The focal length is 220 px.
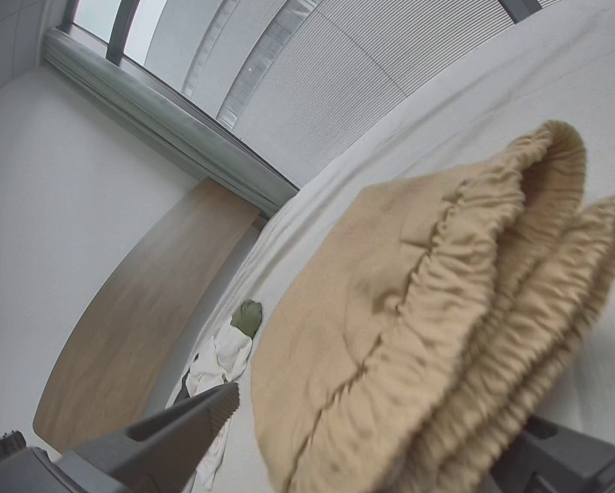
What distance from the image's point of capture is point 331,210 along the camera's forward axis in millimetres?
417

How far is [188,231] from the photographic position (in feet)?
3.52

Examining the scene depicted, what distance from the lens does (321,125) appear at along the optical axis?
3.260ft

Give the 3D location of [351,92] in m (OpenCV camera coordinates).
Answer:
(0.165, -0.654, 0.846)

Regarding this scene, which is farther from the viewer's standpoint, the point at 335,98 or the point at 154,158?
the point at 154,158

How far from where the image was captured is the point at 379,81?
0.77 metres

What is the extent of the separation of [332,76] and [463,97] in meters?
0.75

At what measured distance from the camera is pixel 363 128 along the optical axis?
0.92 m

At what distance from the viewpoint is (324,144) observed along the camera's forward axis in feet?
3.44

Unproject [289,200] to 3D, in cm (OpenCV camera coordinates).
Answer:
(-10.2, -25.7, 125.3)

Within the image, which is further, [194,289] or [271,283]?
[194,289]

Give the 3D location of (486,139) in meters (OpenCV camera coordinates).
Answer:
(0.166, -0.108, 0.164)

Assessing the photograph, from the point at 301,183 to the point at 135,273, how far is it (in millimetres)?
924

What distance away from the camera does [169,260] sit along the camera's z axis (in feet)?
3.15

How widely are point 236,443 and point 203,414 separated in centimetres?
22.2

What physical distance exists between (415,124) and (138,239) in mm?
1194

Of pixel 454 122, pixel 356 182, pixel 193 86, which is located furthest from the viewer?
pixel 193 86

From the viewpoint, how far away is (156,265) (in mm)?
918

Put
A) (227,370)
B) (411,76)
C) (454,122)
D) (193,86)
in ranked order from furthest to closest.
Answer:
(193,86) > (411,76) > (227,370) > (454,122)

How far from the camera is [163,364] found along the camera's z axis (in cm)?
74.1

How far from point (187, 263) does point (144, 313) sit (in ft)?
0.96

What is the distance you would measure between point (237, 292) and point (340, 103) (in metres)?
0.87

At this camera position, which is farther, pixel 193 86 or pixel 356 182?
pixel 193 86
